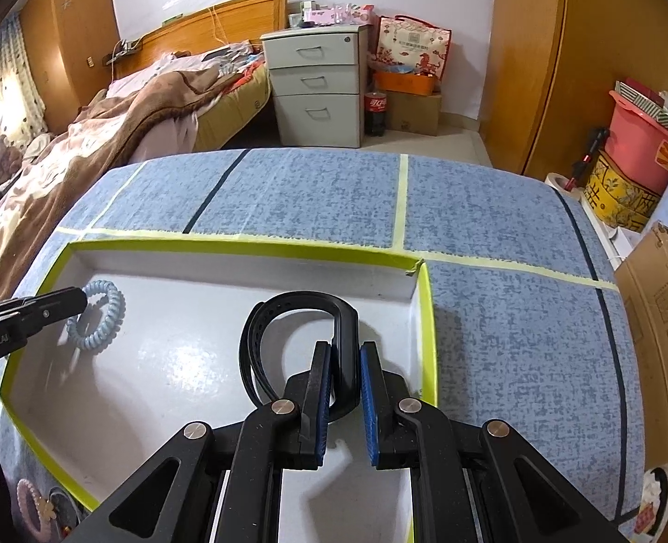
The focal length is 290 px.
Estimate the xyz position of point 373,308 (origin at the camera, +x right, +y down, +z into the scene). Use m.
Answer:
(0.020, 0.019, 0.147)

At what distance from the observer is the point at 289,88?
3.392 feet

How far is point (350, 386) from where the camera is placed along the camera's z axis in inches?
4.05

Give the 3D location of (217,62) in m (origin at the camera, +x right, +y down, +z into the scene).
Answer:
(-0.556, -0.982, 0.998)

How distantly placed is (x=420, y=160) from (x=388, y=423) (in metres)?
0.22

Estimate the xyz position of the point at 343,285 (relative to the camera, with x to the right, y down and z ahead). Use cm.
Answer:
(0.5, 0.7, 14.5)

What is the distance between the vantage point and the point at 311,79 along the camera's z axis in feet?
3.24

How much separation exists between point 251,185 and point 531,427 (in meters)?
0.25

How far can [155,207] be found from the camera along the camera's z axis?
0.23 m

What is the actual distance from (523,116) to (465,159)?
479mm

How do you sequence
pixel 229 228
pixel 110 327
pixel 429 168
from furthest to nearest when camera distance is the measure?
pixel 429 168
pixel 229 228
pixel 110 327

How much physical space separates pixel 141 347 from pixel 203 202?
130 mm

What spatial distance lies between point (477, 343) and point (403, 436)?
88mm

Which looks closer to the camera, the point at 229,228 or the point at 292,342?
the point at 292,342

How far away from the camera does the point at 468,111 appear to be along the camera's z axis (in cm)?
131.0

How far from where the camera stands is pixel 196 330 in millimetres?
144

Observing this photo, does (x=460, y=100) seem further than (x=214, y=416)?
Yes

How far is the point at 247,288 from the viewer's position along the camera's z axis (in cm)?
15.8

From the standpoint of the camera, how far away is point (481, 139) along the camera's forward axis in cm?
129.2

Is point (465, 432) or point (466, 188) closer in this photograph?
point (465, 432)

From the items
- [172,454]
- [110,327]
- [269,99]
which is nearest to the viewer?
[172,454]

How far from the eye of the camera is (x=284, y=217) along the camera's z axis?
195mm

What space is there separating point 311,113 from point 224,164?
3.458ft
